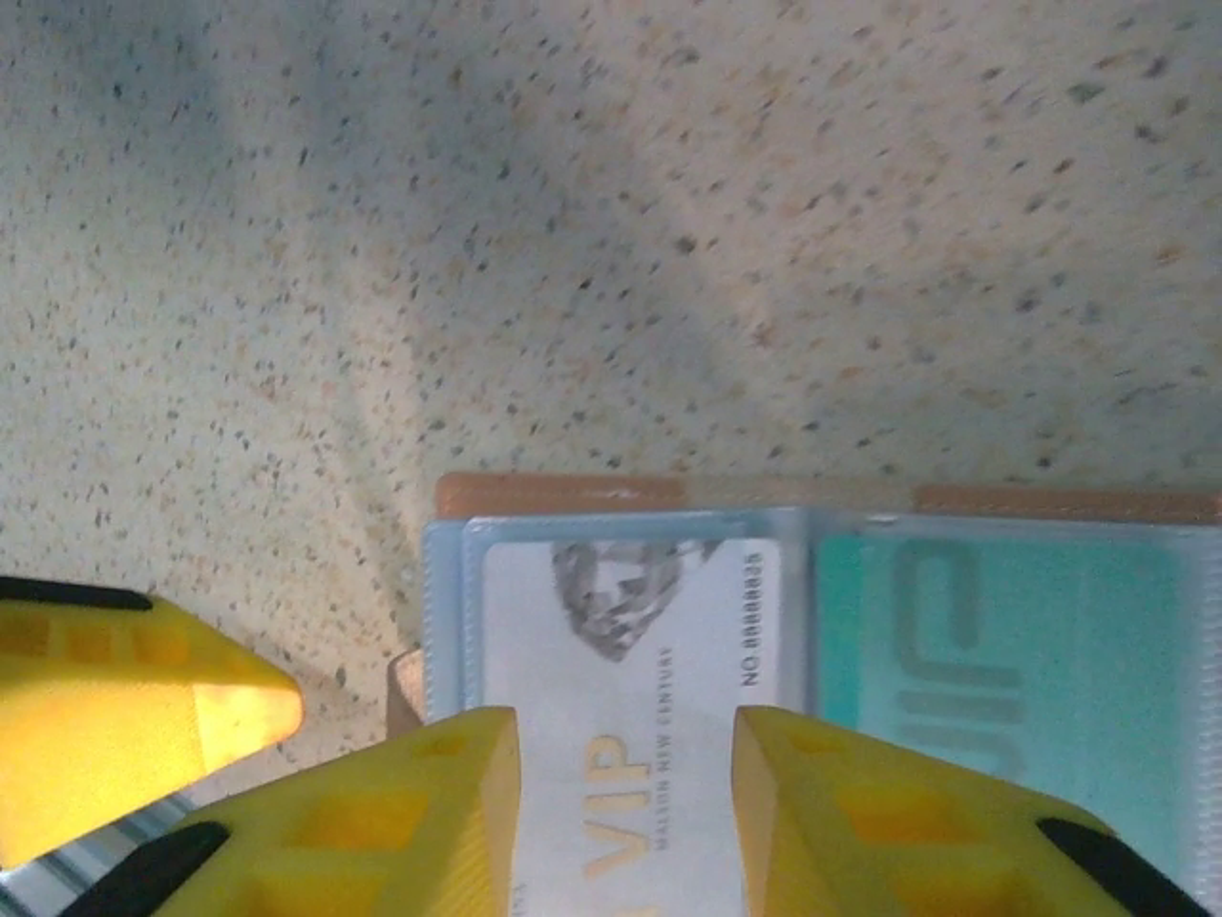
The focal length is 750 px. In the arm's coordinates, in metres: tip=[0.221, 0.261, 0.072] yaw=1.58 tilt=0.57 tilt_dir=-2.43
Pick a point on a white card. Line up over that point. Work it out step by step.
White card: pixel (631, 631)
Where the gripper would land: (717, 651)
Gap right in the picture ~ -0.014 m
Gap up in the picture ~ 0.004 m
Picture right, in the arm's axes = (cos(yaw), sin(yaw)) = (cos(1.58), sin(1.58)) = (-0.009, 1.000)
Picture up, in the arm's axes = (-sin(yaw), cos(yaw)) = (-1.000, -0.009)
Move = gap right * picture right + gap up * picture up = -0.014 * (-0.009, 1.000) + 0.004 * (-1.000, -0.009) = (-0.004, -0.014) m
Goal = tip + move = (0.221, 0.261) + (-0.004, -0.014) = (0.217, 0.247) m
Length of the move = sqrt((-0.004)**2 + (-0.014)**2) = 0.015 m
Already lined up (within 0.02 m)? 0.015 < 0.02, so yes
